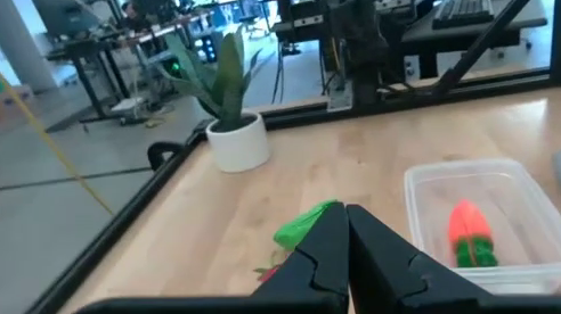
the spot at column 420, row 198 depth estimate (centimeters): 41.5
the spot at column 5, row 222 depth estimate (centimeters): 287.7
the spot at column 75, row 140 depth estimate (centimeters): 445.8
